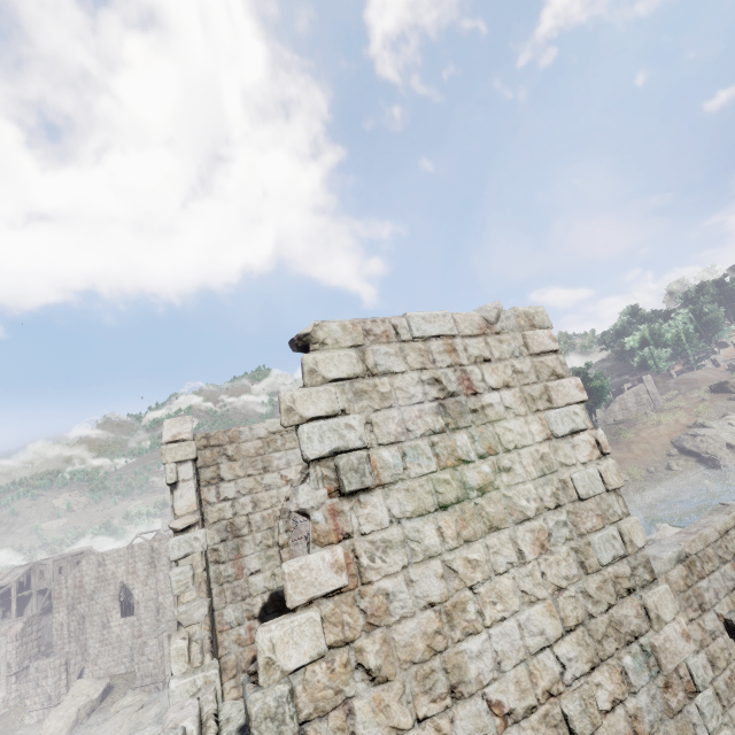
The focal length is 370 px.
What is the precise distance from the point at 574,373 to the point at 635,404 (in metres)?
13.7

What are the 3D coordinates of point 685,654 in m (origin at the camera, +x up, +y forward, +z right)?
(-3.60, 4.62, 3.99)

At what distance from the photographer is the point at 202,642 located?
5.04m

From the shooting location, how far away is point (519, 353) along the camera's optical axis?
5.53m

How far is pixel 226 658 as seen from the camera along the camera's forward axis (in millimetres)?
7352

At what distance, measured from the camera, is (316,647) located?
3.22m

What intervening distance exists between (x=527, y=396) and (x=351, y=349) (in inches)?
106

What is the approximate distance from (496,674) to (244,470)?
21.5 ft

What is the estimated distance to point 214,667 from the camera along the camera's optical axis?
184 inches

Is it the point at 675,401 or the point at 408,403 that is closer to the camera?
the point at 408,403

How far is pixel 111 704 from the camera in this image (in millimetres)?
27203

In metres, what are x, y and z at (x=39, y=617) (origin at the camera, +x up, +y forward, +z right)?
(-23.13, 34.03, -30.36)

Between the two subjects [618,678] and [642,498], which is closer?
[618,678]

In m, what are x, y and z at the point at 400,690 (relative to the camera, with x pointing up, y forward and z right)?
(-2.98, 3.38, 0.30)

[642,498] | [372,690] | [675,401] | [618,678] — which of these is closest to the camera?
[372,690]

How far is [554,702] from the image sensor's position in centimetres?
386

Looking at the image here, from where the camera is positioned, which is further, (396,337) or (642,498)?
(642,498)

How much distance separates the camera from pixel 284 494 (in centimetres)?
884

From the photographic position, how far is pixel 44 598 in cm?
4256

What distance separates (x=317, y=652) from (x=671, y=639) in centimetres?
457

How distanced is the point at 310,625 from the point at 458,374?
3265mm

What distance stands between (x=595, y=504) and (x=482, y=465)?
1.85 metres

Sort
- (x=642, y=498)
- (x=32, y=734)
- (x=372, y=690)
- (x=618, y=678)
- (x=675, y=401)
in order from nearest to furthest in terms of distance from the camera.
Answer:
(x=372, y=690) → (x=618, y=678) → (x=32, y=734) → (x=642, y=498) → (x=675, y=401)
